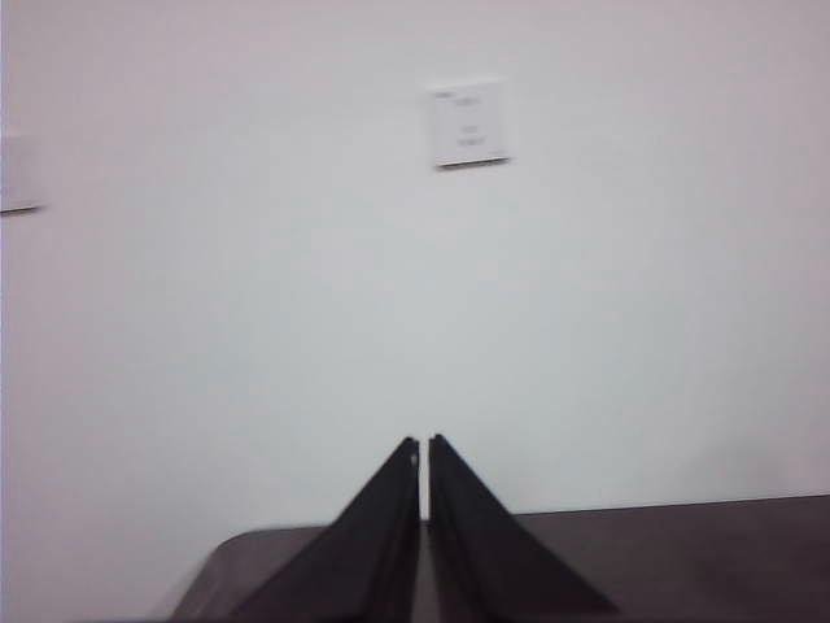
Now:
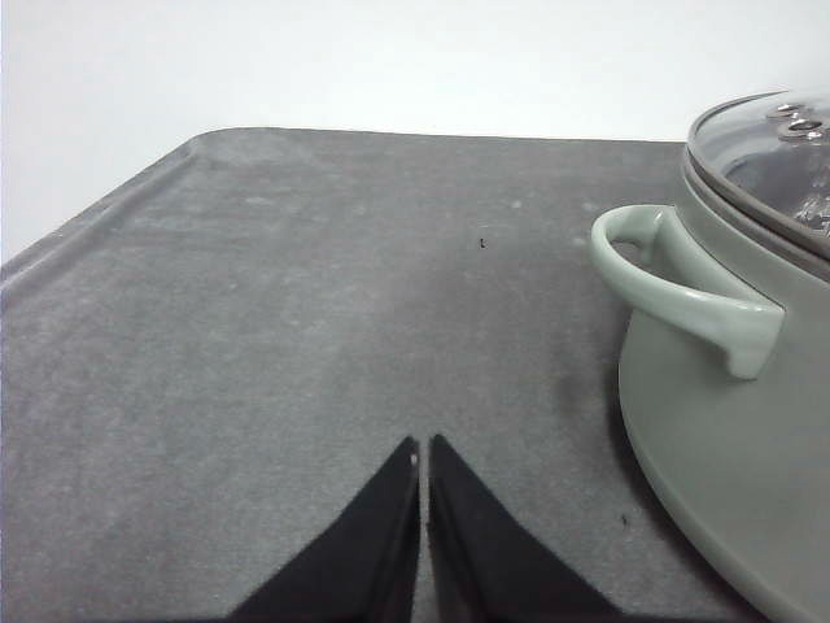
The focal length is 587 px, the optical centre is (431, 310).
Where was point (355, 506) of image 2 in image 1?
on the gripper
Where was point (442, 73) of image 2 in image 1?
hidden
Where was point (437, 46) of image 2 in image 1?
hidden
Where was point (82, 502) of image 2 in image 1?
out of view
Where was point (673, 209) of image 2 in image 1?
out of view
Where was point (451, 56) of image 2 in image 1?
hidden
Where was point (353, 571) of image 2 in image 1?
on the gripper
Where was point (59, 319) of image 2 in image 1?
out of view
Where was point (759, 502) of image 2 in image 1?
out of view
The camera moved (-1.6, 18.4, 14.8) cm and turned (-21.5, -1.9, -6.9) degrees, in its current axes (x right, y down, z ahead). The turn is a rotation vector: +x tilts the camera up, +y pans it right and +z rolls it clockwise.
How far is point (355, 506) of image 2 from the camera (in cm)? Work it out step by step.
In image 1: it moves with the camera, so can't triangulate
Depth by eye ≈ 9.5 cm
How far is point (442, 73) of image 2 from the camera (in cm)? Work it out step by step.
In image 1: hidden, so can't triangulate
Depth by eye ≈ 67.8 cm
